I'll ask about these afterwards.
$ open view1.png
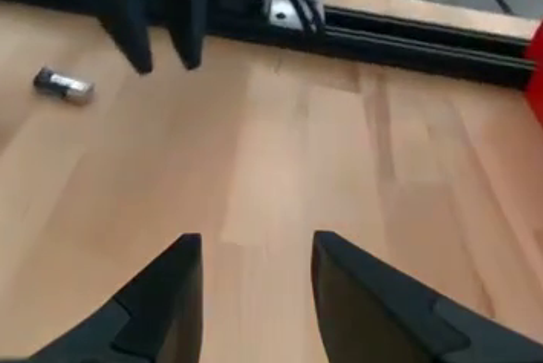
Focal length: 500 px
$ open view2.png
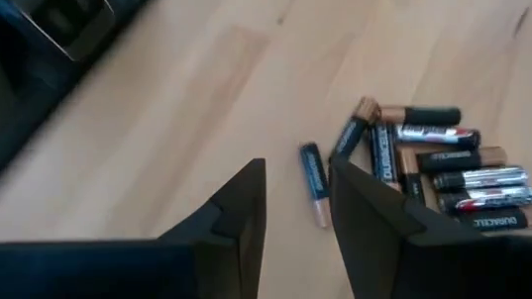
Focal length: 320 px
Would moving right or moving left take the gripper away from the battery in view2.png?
left
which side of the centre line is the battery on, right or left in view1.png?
left
